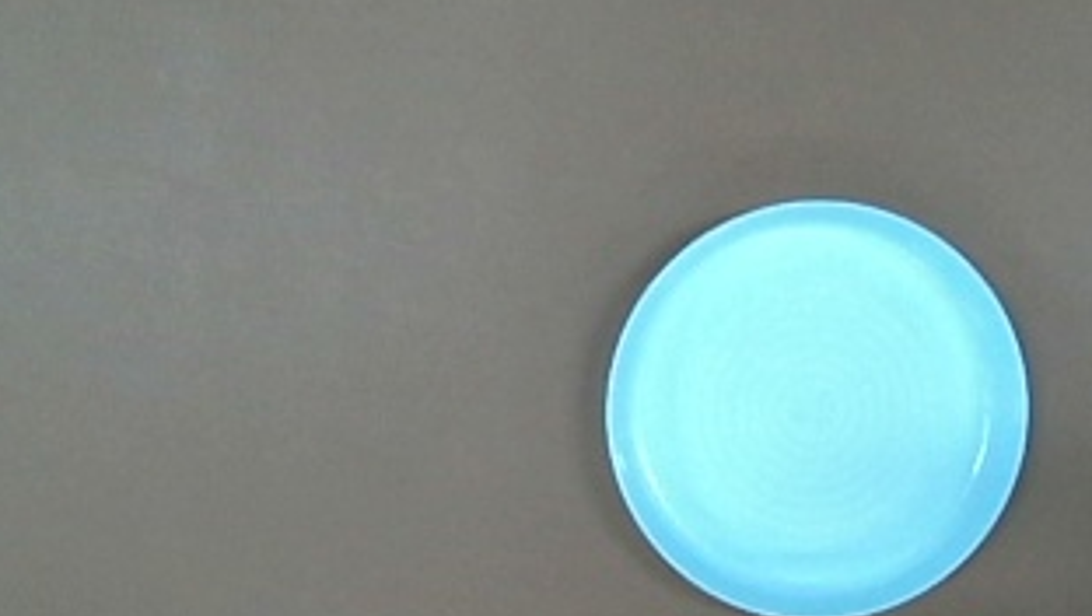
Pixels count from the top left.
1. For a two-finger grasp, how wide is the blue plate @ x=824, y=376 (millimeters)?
Roughly 186 millimeters.
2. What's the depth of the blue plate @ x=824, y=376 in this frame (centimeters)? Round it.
Approximately 61 centimeters.
